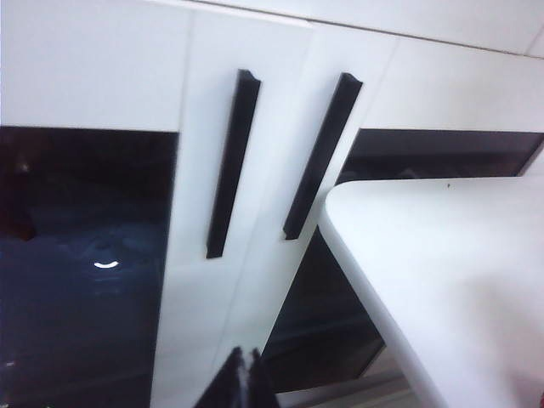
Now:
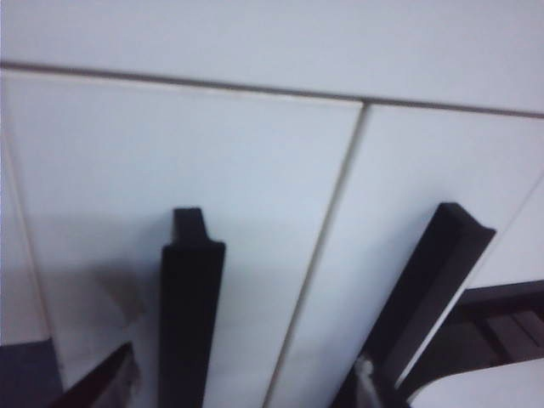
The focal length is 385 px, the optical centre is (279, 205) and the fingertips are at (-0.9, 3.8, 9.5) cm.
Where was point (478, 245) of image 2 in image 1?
[355, 90]
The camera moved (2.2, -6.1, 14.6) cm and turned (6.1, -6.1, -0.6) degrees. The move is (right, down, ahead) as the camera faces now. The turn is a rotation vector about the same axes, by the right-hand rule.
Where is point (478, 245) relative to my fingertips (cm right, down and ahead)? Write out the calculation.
Same point in image 1: (355, 90)
Lens distortion: small
Corrected for the turn = (355, 90) rotated by (-6.1, 6.1, 0.6) degrees = (397, 132)
Shift in y = 132 - 245 = -113 px
Pixels from centre = 132 - 205 = -73 px
Depth = (focal length * move down - pixels from centre * move ahead) / shift = (385 * (-6.1) - (-73) * 14.6) / (-113) = (-2348.5 - (-1065.8)) / (-113) = -1282.7 / (-113) = 11.4 cm
Right of the camera = (x - centre x) * depth / focal length = (478 - 279) * 11.4 / 385 = 5.9 cm
Down from the camera = (y - centre y) * depth / focal length = (245 - 205) * 11.4 / 385 = 1.2 cm
Offset = (right, down, depth) - fingertips = (5.9, 1.2, 11.4) - (-0.9, 3.8, 9.5) = (6.8, -2.6, 1.9) cm
Would the fingertips close on that exact spot? no
